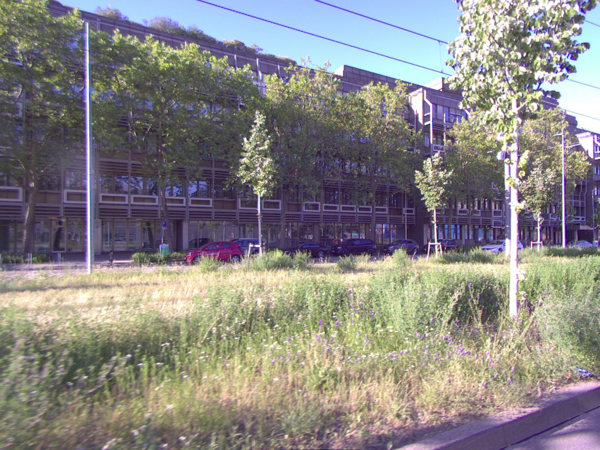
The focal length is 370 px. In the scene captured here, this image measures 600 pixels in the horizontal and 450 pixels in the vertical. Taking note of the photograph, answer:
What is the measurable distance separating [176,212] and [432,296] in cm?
3557

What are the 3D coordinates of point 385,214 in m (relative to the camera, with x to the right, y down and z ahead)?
(11.21, -1.31, 47.64)

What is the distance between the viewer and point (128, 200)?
1384 inches

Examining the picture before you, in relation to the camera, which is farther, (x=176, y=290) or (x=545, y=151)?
(x=545, y=151)

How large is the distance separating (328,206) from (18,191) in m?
29.5

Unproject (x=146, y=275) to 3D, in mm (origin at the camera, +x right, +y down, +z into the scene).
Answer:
(-4821, 1543, 12008)

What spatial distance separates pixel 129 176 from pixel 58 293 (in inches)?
1150

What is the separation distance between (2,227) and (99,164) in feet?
37.4

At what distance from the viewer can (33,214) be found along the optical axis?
107ft

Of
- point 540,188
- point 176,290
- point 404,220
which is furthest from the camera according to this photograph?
point 404,220

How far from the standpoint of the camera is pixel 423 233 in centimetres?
4861

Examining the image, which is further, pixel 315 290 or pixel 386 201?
pixel 386 201

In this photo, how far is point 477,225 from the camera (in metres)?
53.0

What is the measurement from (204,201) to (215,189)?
3.31 meters

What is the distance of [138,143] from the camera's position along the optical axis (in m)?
29.7

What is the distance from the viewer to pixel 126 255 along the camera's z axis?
1279 inches

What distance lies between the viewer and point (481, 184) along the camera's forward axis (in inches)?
1562

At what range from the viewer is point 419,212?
48.8 metres

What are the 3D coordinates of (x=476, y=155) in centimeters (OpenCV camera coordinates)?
(2102, -793, 4268)

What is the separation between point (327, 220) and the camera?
1805 inches

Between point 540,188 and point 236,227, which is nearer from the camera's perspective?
point 540,188

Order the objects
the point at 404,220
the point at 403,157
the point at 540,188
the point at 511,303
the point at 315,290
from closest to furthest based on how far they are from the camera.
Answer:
the point at 511,303, the point at 315,290, the point at 540,188, the point at 403,157, the point at 404,220

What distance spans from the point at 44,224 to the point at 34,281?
30547mm
